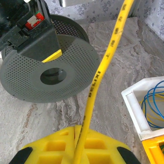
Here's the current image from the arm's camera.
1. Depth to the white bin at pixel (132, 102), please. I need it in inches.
roughly 12.8 inches
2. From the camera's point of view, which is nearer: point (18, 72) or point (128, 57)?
point (18, 72)
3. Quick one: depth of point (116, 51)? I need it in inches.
roughly 18.8 inches
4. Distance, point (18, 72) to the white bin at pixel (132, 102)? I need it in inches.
roughly 10.2 inches
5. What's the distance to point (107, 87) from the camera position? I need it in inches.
roughly 15.4 inches
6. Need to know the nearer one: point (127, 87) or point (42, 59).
point (42, 59)
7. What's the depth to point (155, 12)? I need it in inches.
roughly 21.2 inches
